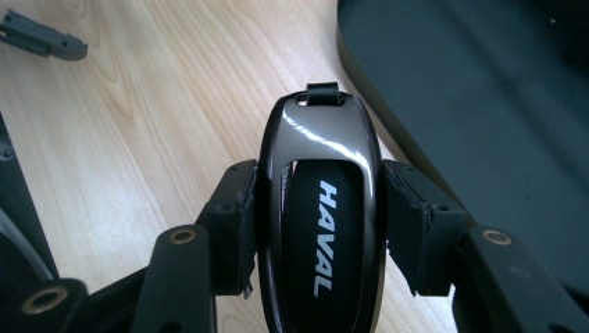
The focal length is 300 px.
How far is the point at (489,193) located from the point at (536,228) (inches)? 1.4
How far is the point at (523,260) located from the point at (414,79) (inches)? 7.8
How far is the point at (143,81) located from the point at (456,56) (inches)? 9.9
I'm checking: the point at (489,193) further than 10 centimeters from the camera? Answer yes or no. Yes
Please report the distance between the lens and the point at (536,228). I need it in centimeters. 20.0
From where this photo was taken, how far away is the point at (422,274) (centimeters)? 7.2
